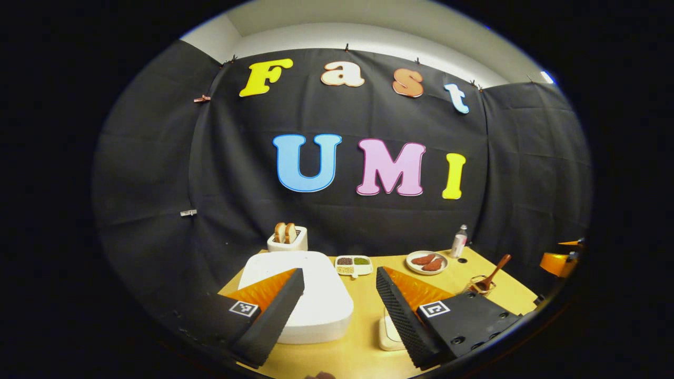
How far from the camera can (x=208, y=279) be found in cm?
64.5

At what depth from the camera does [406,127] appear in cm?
78.2

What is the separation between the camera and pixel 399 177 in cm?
80.3

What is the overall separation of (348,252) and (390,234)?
24.8 centimetres

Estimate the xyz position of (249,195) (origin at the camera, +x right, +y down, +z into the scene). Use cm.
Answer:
(-44.7, 1.1, 77.5)

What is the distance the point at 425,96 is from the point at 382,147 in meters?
0.53

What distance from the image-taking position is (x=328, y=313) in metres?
0.22

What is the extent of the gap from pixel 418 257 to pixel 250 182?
0.93 meters

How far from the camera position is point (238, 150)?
0.74 metres

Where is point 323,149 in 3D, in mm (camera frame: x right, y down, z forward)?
(-66, -241, 786)

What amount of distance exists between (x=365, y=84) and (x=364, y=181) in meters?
0.63

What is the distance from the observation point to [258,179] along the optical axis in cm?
78.6

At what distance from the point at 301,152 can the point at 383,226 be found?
58.8cm

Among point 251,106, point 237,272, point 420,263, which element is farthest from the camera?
point 237,272

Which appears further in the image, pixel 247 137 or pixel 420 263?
pixel 247 137

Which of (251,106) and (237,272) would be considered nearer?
(251,106)

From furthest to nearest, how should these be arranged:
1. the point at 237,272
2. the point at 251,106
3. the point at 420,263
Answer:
the point at 237,272 > the point at 251,106 > the point at 420,263

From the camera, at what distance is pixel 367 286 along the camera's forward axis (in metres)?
0.52

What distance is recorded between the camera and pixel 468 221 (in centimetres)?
82.6

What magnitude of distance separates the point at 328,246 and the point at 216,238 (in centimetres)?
65.3

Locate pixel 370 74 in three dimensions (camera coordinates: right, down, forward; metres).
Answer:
(0.198, -0.791, 0.738)

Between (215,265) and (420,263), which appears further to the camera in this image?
(215,265)

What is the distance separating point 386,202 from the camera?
81.4 centimetres
